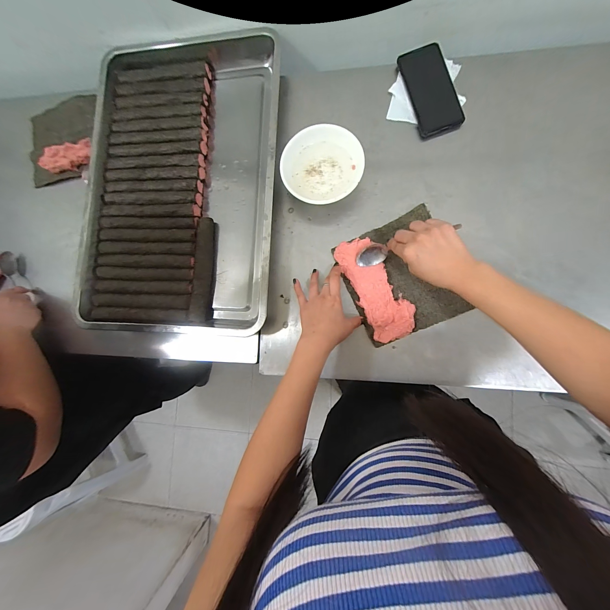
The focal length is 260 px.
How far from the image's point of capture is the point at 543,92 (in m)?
0.456

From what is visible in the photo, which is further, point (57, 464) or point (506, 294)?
point (57, 464)

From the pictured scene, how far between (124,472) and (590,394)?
1.630 m

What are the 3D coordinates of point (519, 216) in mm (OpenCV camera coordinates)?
(370, -152, 444)

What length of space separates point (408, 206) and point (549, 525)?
0.452m

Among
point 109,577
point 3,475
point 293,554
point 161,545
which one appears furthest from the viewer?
point 161,545

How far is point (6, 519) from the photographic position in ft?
1.623

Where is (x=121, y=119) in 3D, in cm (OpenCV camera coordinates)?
(-37.4, -37.8, 52.6)

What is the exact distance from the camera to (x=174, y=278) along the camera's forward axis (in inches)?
18.83

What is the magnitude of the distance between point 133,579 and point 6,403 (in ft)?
3.987

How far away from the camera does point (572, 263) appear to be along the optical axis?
1.400ft

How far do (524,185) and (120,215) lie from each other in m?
0.742

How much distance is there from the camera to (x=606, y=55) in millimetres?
467

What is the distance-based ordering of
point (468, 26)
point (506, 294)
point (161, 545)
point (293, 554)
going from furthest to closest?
1. point (161, 545)
2. point (468, 26)
3. point (506, 294)
4. point (293, 554)

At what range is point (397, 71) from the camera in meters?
0.500

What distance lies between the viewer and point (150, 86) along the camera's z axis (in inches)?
20.44

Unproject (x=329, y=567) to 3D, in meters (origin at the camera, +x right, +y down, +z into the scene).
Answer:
(0.013, 0.142, 0.139)

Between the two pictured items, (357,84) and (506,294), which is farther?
(357,84)

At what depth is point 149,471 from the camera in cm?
126.6

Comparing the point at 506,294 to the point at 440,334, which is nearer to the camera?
the point at 506,294

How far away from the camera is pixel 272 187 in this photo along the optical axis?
46.3 centimetres

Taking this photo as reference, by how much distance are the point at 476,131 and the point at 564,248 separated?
0.252 m

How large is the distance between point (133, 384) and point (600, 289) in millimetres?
1009
